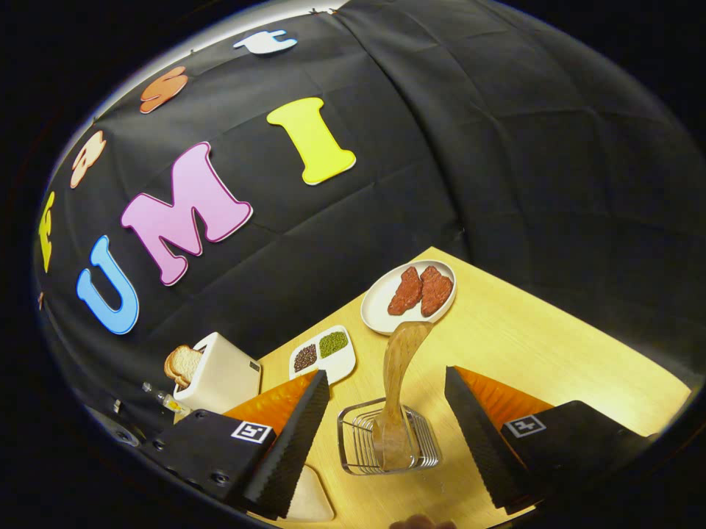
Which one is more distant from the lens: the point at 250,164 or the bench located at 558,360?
I think the point at 250,164.

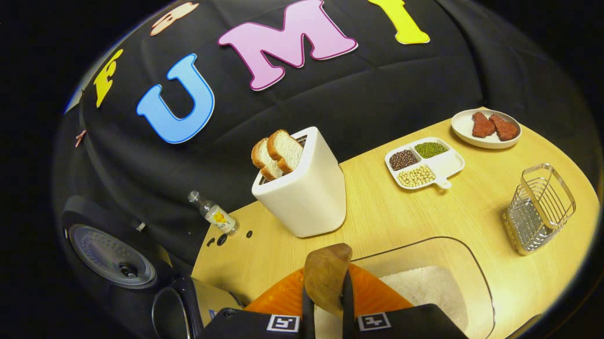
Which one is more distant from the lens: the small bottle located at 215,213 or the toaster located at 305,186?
I think the small bottle.

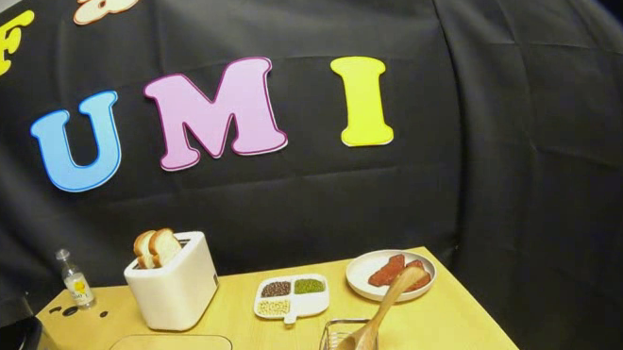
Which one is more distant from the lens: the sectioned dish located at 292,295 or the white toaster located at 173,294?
I think the sectioned dish.

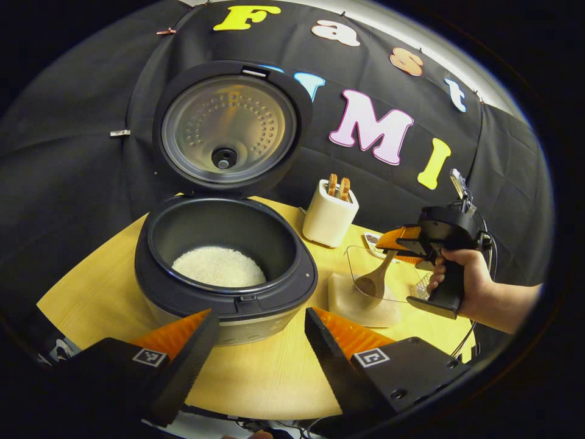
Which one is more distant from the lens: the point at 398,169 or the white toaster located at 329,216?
I think the point at 398,169.

